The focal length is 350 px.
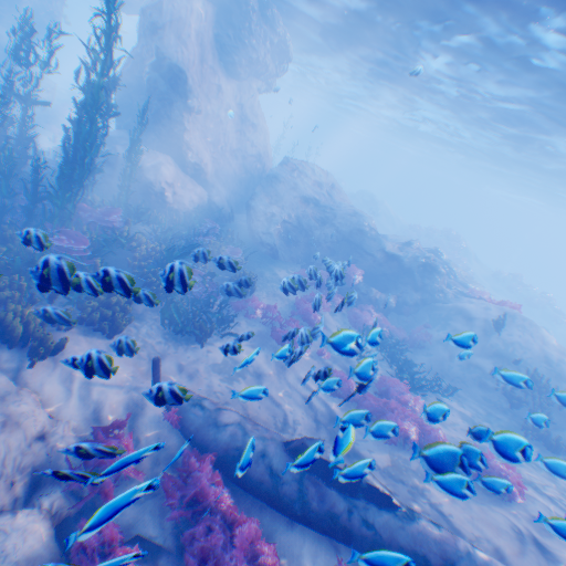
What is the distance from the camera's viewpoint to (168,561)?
5.83 metres

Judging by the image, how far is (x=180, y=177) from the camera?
17602 mm

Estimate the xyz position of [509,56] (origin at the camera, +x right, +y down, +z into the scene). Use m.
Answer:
(9.14, -9.14, 13.46)

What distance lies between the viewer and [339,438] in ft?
12.4

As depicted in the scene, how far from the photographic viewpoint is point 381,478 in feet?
27.7

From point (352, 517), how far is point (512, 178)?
155 feet

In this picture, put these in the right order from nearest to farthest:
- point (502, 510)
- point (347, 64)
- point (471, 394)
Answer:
point (502, 510), point (471, 394), point (347, 64)

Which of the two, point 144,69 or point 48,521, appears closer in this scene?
point 48,521

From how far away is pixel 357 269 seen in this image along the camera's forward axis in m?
17.3

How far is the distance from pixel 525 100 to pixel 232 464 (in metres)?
20.8

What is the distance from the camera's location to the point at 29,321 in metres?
7.77

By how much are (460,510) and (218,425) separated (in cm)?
565

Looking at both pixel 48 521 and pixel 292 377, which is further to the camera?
pixel 292 377

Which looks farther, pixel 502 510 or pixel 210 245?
pixel 210 245

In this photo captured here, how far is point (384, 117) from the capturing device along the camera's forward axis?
39429 millimetres

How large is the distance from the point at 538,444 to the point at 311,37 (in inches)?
980

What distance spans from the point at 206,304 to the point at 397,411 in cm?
700

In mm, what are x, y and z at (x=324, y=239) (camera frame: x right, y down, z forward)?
(2257, -2378, 18748)

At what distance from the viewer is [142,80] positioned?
54.4 feet

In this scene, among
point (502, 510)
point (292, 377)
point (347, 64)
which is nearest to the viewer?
point (502, 510)

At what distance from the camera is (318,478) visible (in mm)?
7115

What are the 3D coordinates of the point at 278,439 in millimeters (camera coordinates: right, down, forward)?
(-86, 3341, 7805)

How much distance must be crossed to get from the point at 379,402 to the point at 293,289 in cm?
488
